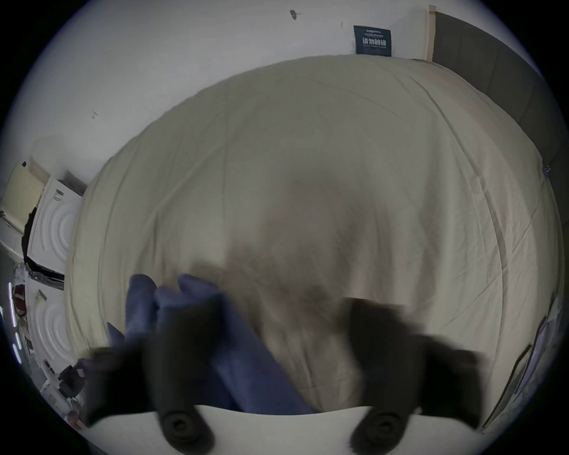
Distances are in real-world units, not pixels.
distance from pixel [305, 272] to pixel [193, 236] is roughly 11.7 centimetres
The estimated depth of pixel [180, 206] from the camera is 17.9 centimetres.
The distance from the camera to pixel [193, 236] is 15.7 centimetres.
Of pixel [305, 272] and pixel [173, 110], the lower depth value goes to pixel [305, 272].
